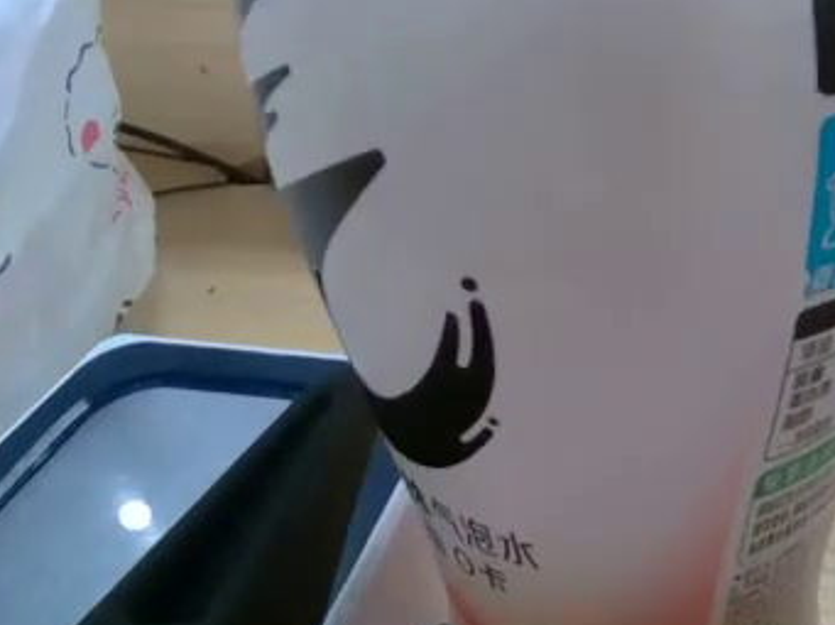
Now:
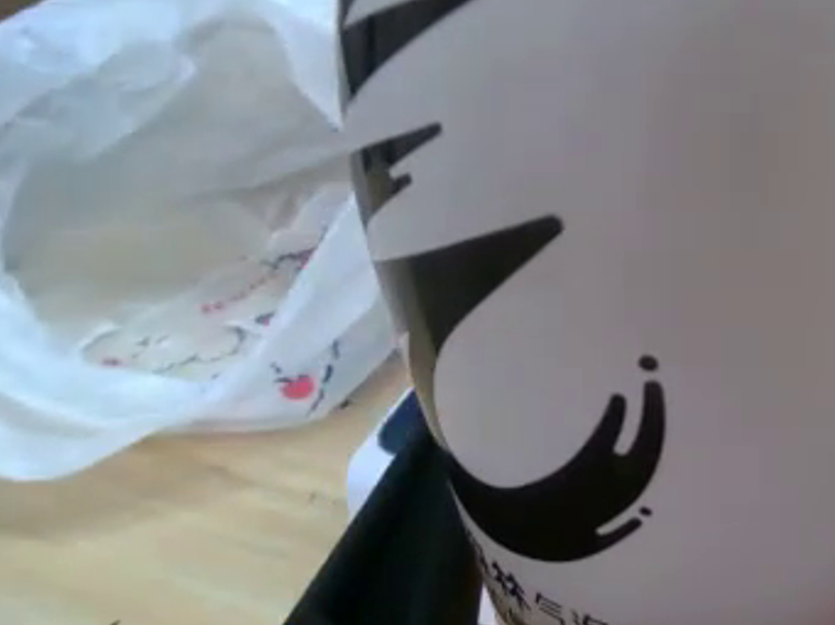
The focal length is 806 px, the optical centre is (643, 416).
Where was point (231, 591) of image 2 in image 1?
out of view
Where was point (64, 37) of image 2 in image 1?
out of view
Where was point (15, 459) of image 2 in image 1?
out of view
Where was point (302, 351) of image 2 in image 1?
out of view
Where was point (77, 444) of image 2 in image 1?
out of view
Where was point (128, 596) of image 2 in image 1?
out of view
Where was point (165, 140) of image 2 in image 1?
out of view
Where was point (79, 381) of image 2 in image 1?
out of view
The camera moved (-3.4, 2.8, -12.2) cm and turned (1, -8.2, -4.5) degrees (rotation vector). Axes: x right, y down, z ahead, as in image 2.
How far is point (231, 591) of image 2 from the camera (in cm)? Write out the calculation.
Same point in image 1: out of view, so can't triangulate
Estimated depth: about 30.0 cm
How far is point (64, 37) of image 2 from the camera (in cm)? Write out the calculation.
Same point in image 1: out of view, so can't triangulate
Estimated depth: about 47.0 cm
